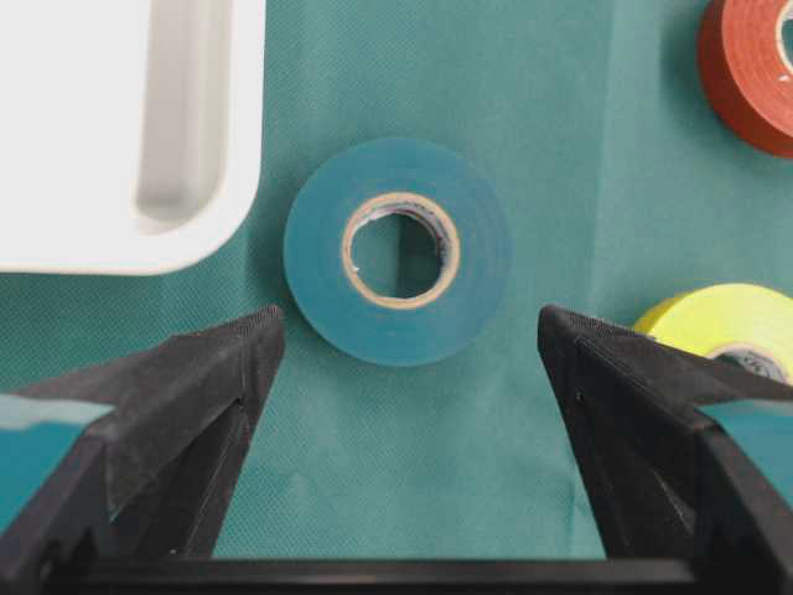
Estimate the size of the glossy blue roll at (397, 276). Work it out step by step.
Real span ≈ 7.1 cm
Endpoints: (397, 139), (397, 365)
Span in pixels = 365 − 139 = 226 px
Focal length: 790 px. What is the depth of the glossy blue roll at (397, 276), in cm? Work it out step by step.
Depth = focal length × real span / span in pixels = 790 × 7.1 / 226 = 24.8 cm
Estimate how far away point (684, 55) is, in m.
0.282
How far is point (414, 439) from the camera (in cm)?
25.8
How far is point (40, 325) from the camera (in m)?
0.248
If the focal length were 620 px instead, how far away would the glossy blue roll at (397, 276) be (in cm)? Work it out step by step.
Depth = focal length × real span / span in pixels = 620 × 7.1 / 226 = 19.5 cm
